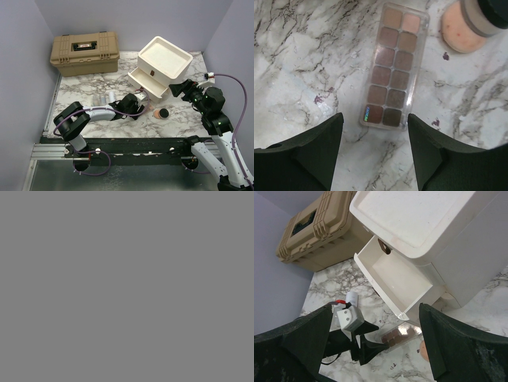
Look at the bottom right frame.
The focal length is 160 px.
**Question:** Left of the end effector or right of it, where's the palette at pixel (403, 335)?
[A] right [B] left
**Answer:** A

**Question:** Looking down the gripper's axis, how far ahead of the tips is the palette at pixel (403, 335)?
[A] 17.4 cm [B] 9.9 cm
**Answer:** B

